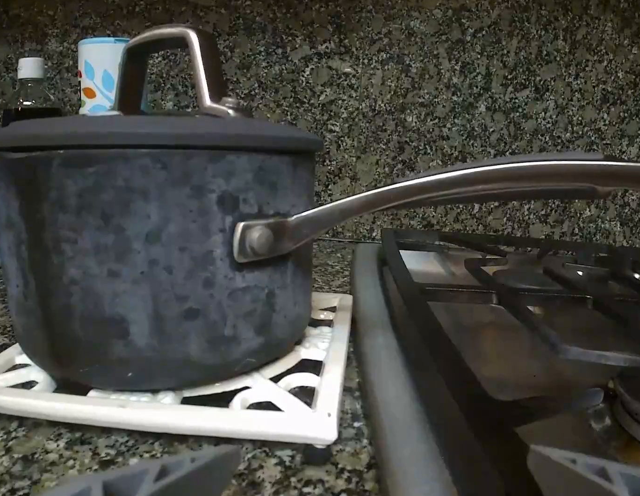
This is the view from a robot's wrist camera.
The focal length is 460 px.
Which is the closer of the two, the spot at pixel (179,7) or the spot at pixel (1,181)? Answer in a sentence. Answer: The nearer one is the spot at pixel (1,181).
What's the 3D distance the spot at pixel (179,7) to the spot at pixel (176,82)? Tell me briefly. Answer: About 8.9 centimetres apart.
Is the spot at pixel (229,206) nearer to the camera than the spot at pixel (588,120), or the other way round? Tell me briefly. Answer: Closer: the spot at pixel (229,206)
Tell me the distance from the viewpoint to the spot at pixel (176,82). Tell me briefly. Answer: Close to 58.0 centimetres.
